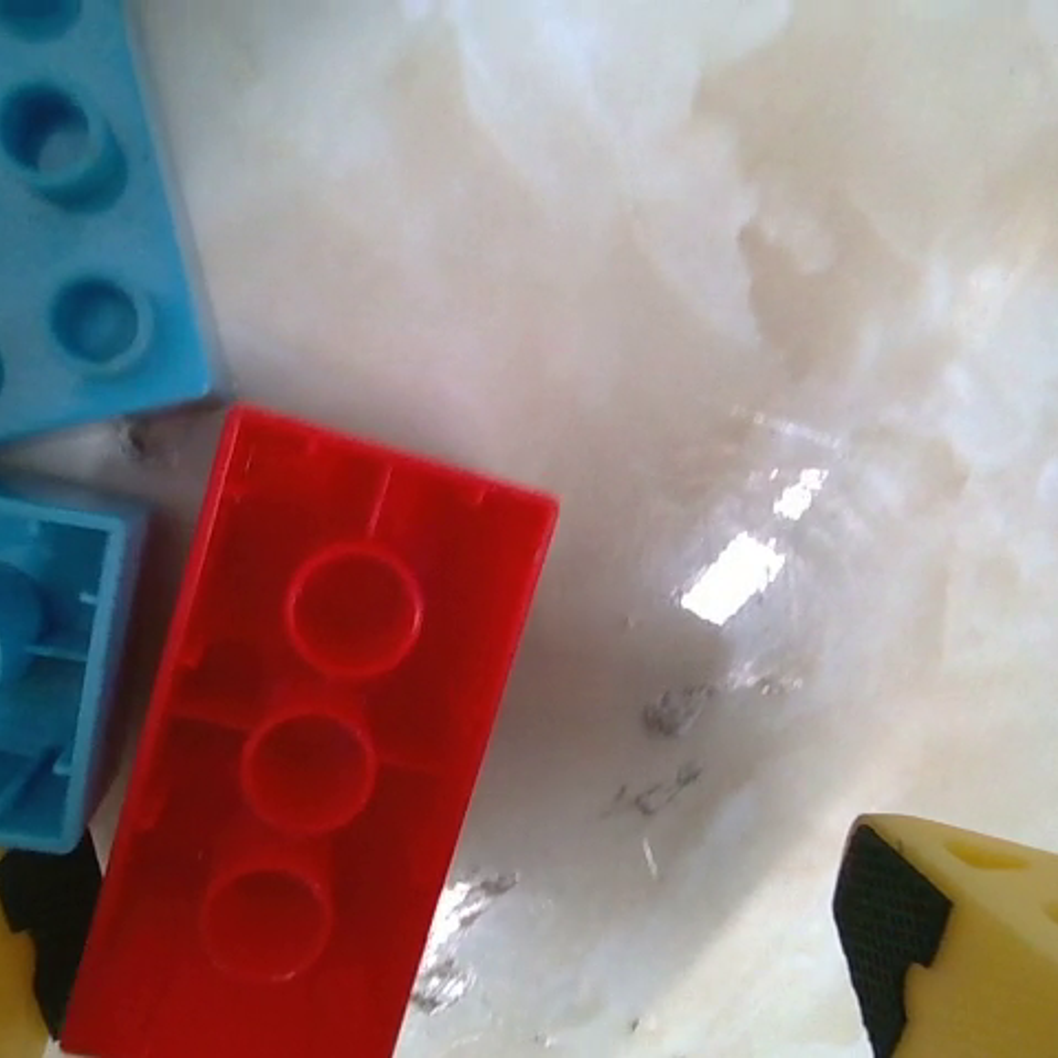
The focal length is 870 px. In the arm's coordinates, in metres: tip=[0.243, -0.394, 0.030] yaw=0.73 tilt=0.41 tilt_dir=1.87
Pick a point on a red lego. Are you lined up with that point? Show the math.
Red lego: at (362, 583)
Spot straight below the gripper: (464, 852)
Gap right in the picture ≈ -0.012 m
Gap up in the picture ≈ 0.031 m
Picture right, in the arm's axes = (cos(yaw), sin(yaw)) = (cos(0.73), sin(0.73)) = (0.745, 0.667)
Picture up, in the arm's axes = (-sin(yaw), cos(yaw)) = (-0.667, 0.745)
Move = gap right · picture right + gap up · picture up = -0.012 · (0.745, 0.667) + 0.031 · (-0.667, 0.745) = (-0.030, 0.015) m
Target = tip + move = (0.243, -0.394) + (-0.030, 0.015) = (0.213, -0.379) m
Distance to move = √((-0.030)² + 0.015²) = 0.034 m
Lined up (within 0.02 m)? 0.034 ≥ 0.02, so no
